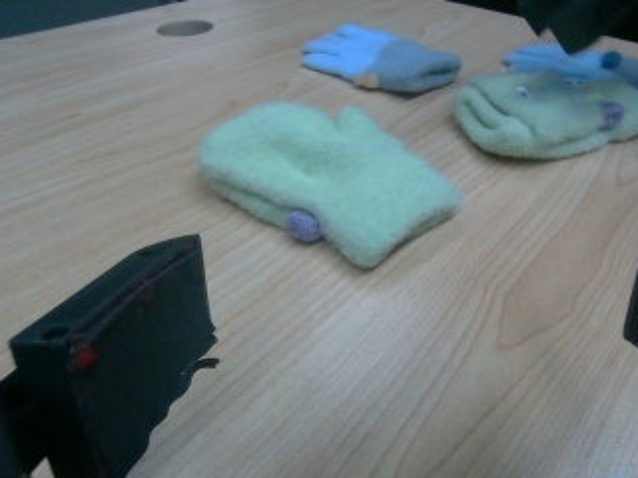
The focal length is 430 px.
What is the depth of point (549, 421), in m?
0.13
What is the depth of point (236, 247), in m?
0.18
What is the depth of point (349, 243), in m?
0.17
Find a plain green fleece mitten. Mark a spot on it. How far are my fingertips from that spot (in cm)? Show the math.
Where the fingertips would meet: pixel (413, 268), depth ≈ 11.4 cm
Plain green fleece mitten: pixel (327, 180), depth ≈ 18.9 cm
Forward = object depth - fingertip depth = 18.9 - 11.4 = 7.5 cm
Right of the fingertips ≈ -3.1 cm
Down from the fingertips ≈ -3.3 cm
Total distance = sqrt(forward^2 + right^2 + down^2) = sqrt(7.5^2 + (-3.1)^2 + (-3.3)^2) = 8.8 cm
